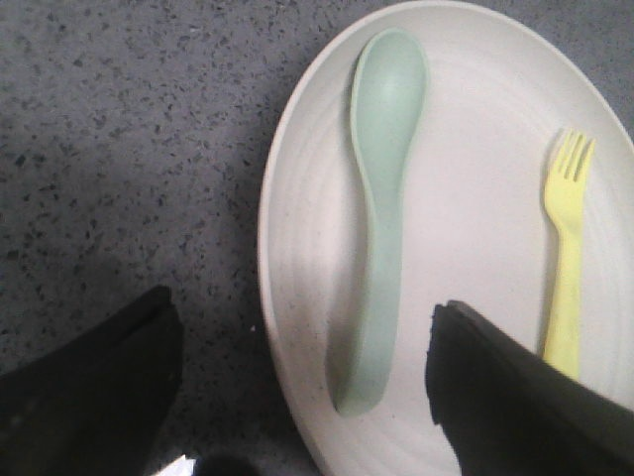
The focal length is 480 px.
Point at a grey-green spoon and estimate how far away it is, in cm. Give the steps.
Pixel: (390, 74)
Edge pixels: (348, 416), (396, 29)
Size in pixels = sqrt((396 - 348)^2 + (416 - 29)^2) = 390 px
True size: about 14.8 cm
Depth = focal length * true size / size in pixels = 480 * 14.8 / 390 = 18.2 cm
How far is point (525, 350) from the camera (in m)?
0.088
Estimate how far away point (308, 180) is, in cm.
17.8
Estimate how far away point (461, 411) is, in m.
0.098
